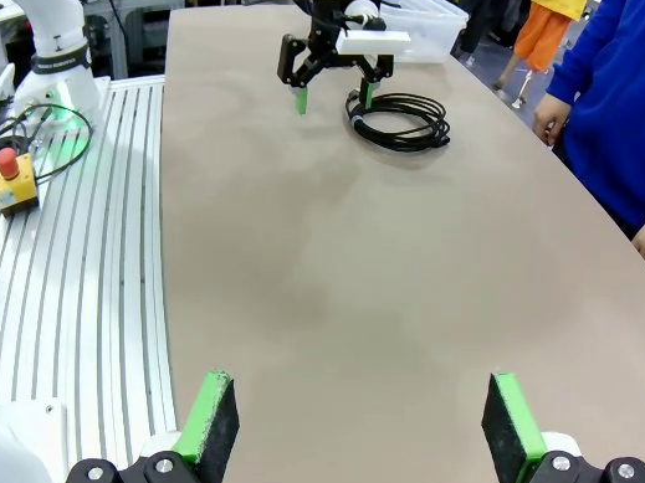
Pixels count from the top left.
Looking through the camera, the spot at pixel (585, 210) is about 22 inches away.
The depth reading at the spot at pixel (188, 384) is 13 inches.
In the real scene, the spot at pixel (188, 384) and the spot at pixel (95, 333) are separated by 10 inches, point to point.
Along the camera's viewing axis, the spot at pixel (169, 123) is 23 inches out.
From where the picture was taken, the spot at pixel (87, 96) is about 33 inches away.
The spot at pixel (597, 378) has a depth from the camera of 15 inches.
